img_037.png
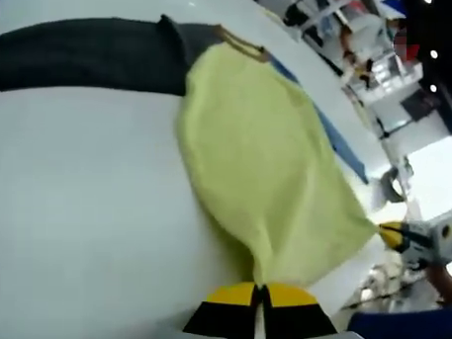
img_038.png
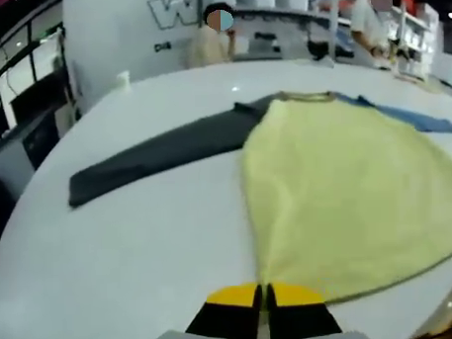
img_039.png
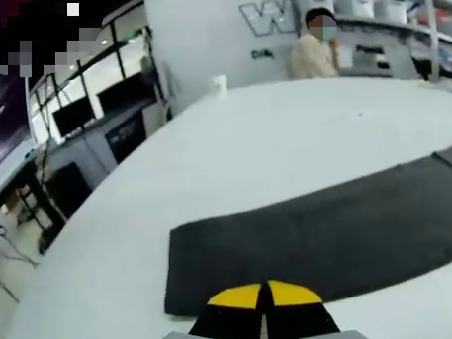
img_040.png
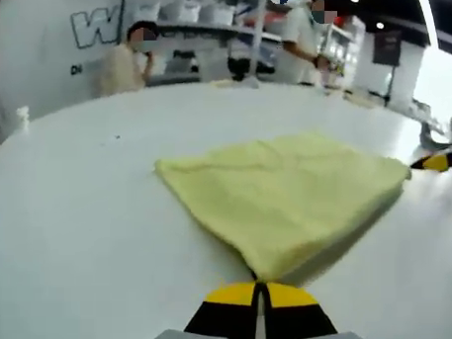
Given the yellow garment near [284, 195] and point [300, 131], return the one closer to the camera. yellow garment near [284, 195]
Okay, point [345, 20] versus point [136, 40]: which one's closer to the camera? point [136, 40]
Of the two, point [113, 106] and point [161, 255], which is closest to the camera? point [161, 255]
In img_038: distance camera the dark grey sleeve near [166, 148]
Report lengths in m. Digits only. 0.306
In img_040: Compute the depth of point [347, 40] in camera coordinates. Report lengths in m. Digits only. 3.390
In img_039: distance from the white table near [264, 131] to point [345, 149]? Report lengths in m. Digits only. 0.154
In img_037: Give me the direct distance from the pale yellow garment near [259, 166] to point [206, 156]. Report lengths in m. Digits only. 0.064
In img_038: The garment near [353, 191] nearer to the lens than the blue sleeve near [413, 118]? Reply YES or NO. YES
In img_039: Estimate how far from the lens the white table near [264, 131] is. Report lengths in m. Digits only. 0.366
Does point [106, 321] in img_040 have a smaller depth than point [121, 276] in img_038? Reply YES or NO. YES
